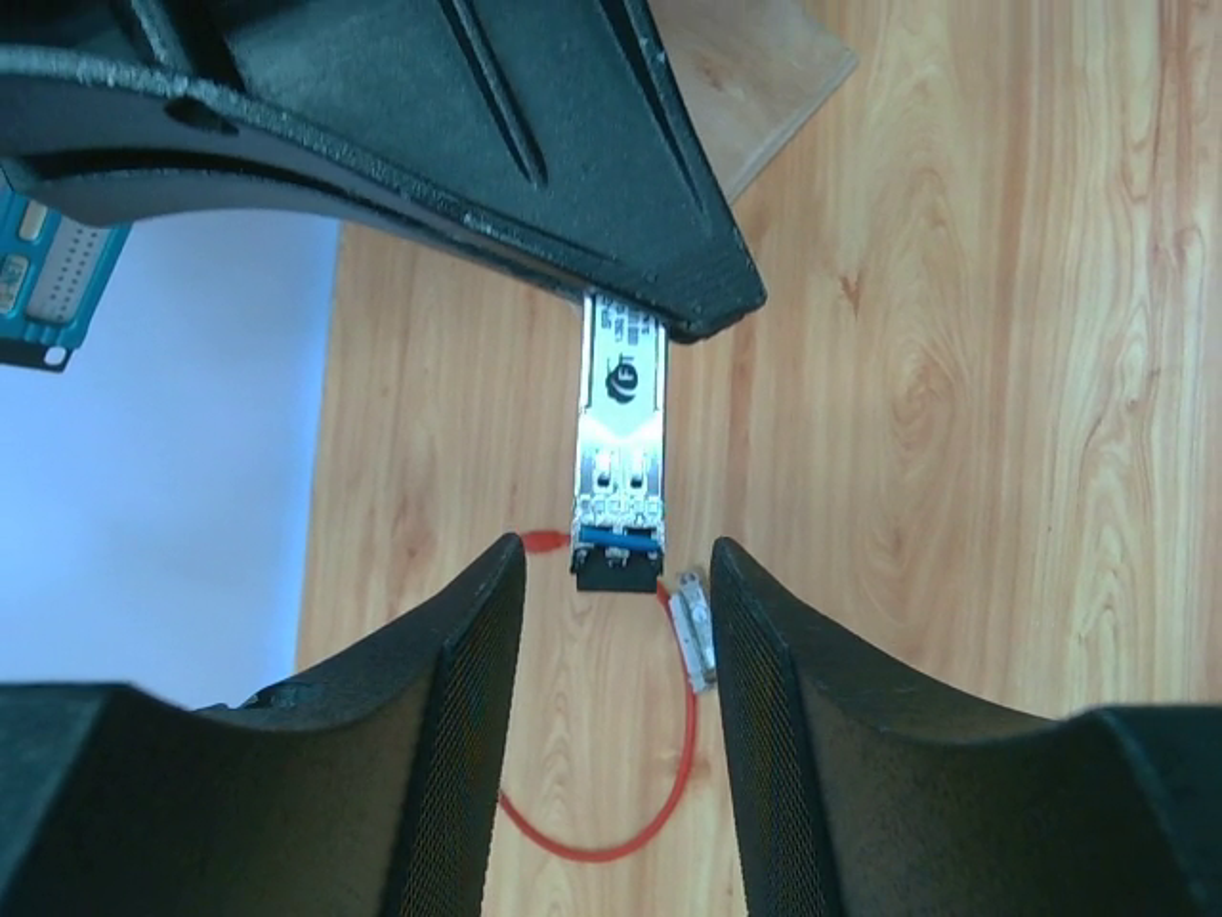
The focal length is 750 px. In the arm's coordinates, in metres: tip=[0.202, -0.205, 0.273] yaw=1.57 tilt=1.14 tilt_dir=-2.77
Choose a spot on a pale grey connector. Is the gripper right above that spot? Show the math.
Pale grey connector: pixel (692, 631)
Where the gripper would land: (963, 575)
Offset right in the image: about -0.145 m
Offset up in the image: about -0.032 m
Image right, in the arm's axes = (cos(yaw), sin(yaw)) = (cos(1.57), sin(1.57)) = (0.001, 1.000)
Image up, in the arm's axes = (-sin(yaw), cos(yaw)) = (-1.000, 0.001)
Move = offset right * image right + offset up * image up = -0.145 * (0.001, 1.000) + (-0.032) * (-1.000, 0.001) = (0.032, -0.145) m
Goal = tip + move = (0.202, -0.205) + (0.032, -0.145) = (0.234, -0.350) m
Length of the move = sqrt(0.032^2 + (-0.145)^2) = 0.148 m
Lined up (within 0.02 m)? 0.148 >= 0.02, so no
